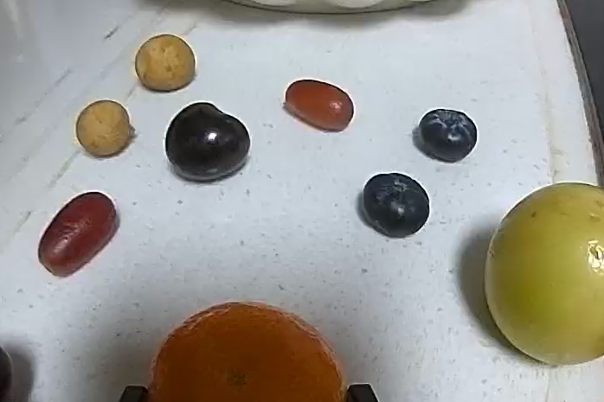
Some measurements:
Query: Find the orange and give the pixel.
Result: x=246, y=396
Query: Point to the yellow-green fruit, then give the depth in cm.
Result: x=568, y=272, 10.8 centimetres
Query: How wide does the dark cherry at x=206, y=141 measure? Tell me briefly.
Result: The dark cherry at x=206, y=141 has a width of 3.0 centimetres.
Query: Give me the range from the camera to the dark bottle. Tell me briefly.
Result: I can't spot any dark bottle.
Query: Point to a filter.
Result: I don't see the filter anywhere in the frame.
